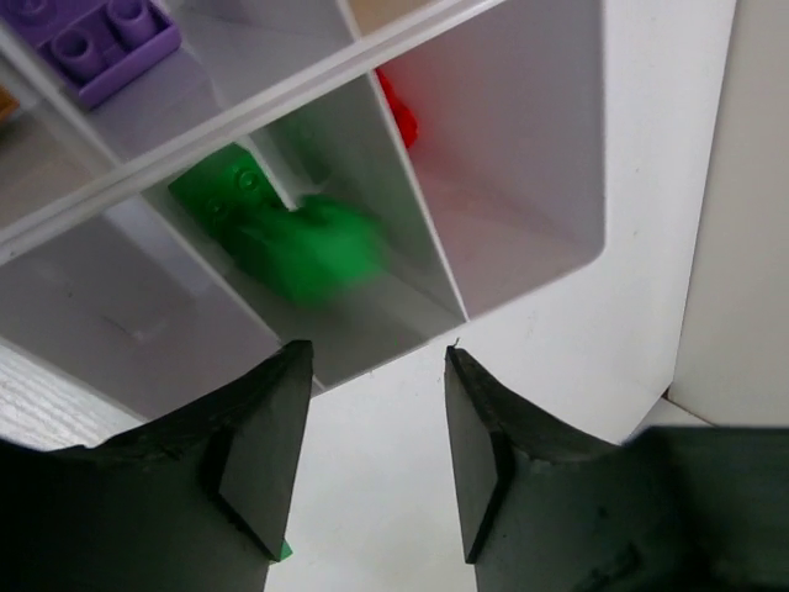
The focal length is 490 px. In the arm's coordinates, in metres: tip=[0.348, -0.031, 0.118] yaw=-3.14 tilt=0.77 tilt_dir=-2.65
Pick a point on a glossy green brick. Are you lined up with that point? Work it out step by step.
Glossy green brick: at (296, 241)
Spot straight below the gripper: (295, 293)
Error right in the picture: about 0.003 m
Error up in the picture: about 0.021 m
Picture right, in the arm's axes = (cos(yaw), sin(yaw)) = (cos(-3.14), sin(-3.14)) = (-1.000, -0.002)
Picture up, in the arm's axes = (-sin(yaw), cos(yaw)) = (0.002, -1.000)
Move = error right * picture right + error up * picture up = 0.003 * (-1.000, -0.002) + 0.021 * (0.002, -1.000) = (-0.003, -0.021) m
Target = tip + move = (0.348, -0.031) + (-0.003, -0.021) = (0.345, -0.052) m
Length of the move = sqrt((-0.003)^2 + (-0.021)^2) = 0.021 m
Lined up (within 0.02 m)? 0.021 >= 0.02, so no
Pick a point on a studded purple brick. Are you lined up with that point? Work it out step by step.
Studded purple brick: at (106, 43)
Spot straight below the gripper: (295, 293)
Error right in the picture: about -0.039 m
Error up in the picture: about 0.084 m
Picture right, in the arm's axes = (cos(yaw), sin(yaw)) = (cos(-3.14), sin(-3.14)) = (-1.000, -0.002)
Picture up, in the arm's axes = (-sin(yaw), cos(yaw)) = (0.002, -1.000)
Move = error right * picture right + error up * picture up = -0.039 * (-1.000, -0.002) + 0.084 * (0.002, -1.000) = (0.039, -0.084) m
Target = tip + move = (0.348, -0.031) + (0.039, -0.084) = (0.387, -0.115) m
Length of the move = sqrt(0.039^2 + (-0.084)^2) = 0.093 m
Lined up (within 0.02 m)? 0.093 >= 0.02, so no
